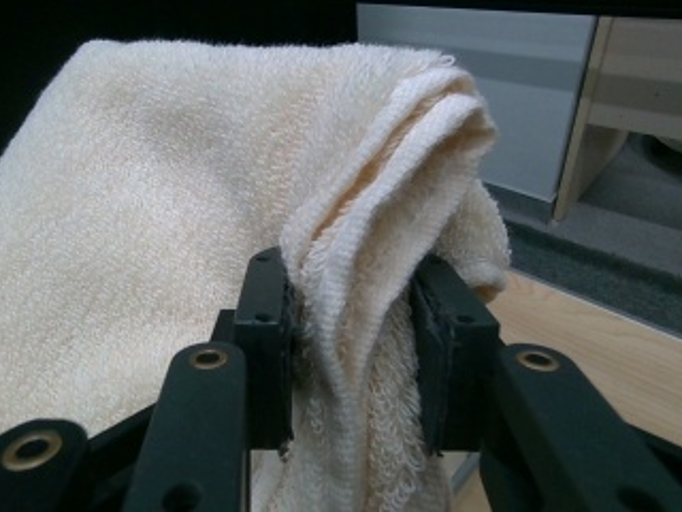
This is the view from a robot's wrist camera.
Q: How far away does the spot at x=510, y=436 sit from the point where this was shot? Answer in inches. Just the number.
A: 2.7
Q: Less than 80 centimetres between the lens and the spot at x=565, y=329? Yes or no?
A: yes
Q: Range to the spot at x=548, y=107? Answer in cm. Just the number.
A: 128.0
